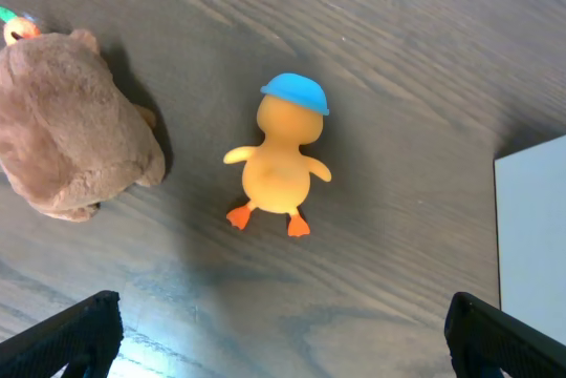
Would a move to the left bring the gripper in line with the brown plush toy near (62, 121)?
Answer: Yes.
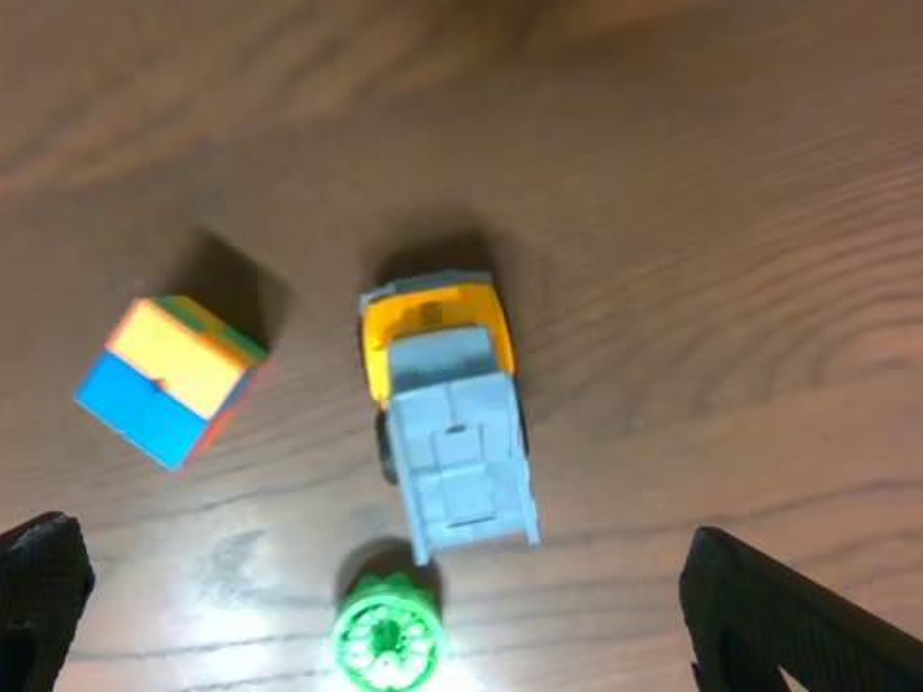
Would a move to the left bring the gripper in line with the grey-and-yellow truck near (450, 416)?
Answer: No.
